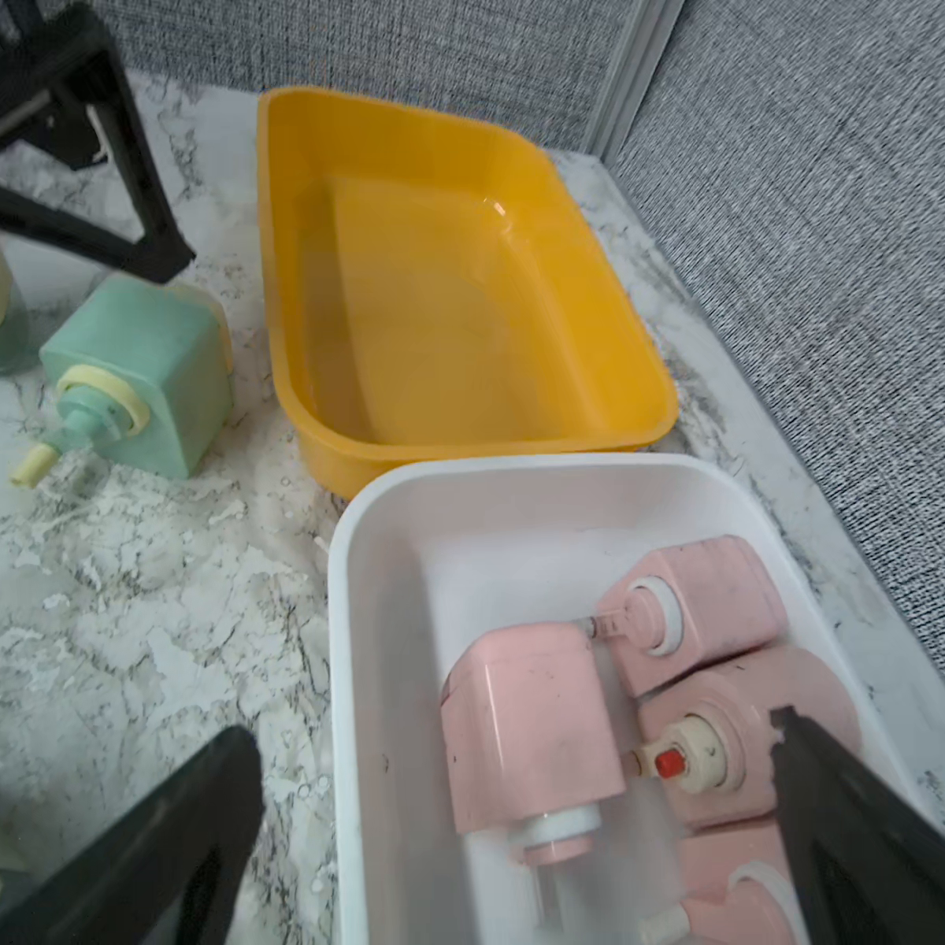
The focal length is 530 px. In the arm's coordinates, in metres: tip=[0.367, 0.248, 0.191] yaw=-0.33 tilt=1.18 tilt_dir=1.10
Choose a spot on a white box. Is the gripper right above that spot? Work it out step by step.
White box: at (343, 654)
Where the gripper would land: (380, 855)
Offset right in the image ≈ -0.033 m
Offset up in the image ≈ 0.053 m
Image right, in the arm's axes = (cos(yaw), sin(yaw)) = (cos(-0.33), sin(-0.33)) = (0.946, -0.324)
Image up, in the arm's axes = (-sin(yaw), cos(yaw)) = (0.324, 0.946)
Move = offset right · image right + offset up · image up = -0.033 · (0.946, -0.324) + 0.053 · (0.324, 0.946) = (-0.014, 0.061) m
Goal = tip + move = (0.367, 0.248) + (-0.014, 0.061) = (0.353, 0.309) m
Distance to move = √((-0.014)² + 0.061²) = 0.063 m
Lined up (within 0.02 m)? 0.063 ≥ 0.02, so no
